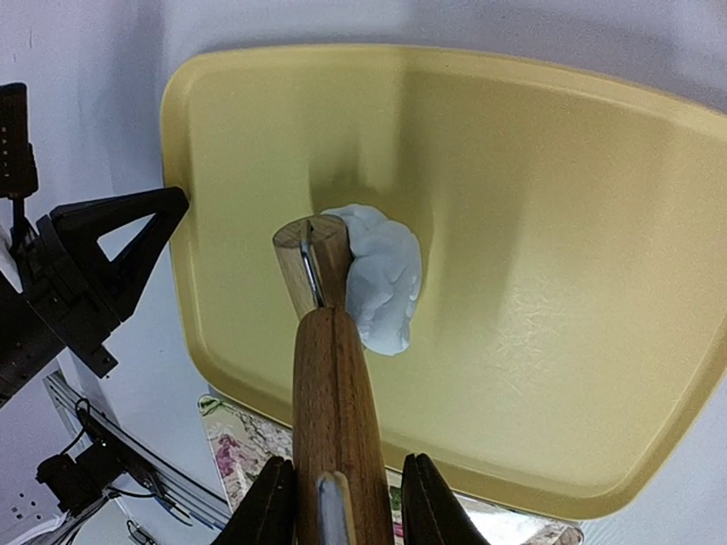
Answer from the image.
The floral tray at (233, 449) is how far from the camera? A rough figure will do. Answer: I'd say 31 cm.
Which one is more in the foreground, the spot at (668, 287) or the spot at (575, 513)? Answer: The spot at (668, 287) is closest.
In three-dimensional space, how far apart are the floral tray at (233, 449) and the yellow tray at (545, 227)? A rough figure will do. Answer: Straight line: 31 cm.
Please tell me the depth of the wooden roller at (307, 256) as seen from the camera. A rough figure will do. Answer: About 14 cm.
